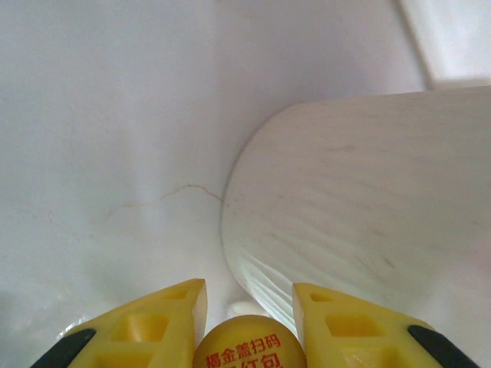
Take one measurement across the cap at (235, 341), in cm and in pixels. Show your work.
Actual size: about 2.4 cm
Opposite edges: (202, 341), (297, 341)
Size in pixels = 297 - 202 = 95 px
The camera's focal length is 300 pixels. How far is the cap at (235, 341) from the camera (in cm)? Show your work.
Depth = focal length * actual size / size in pixels = 300 * 2.4 / 95 = 7.6 cm
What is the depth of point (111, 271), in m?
0.22
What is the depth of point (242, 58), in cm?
24.8
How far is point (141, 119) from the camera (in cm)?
21.0
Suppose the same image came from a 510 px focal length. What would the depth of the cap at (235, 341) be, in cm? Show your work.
Depth = focal length * actual size / size in pixels = 510 * 2.4 / 95 = 12.9 cm
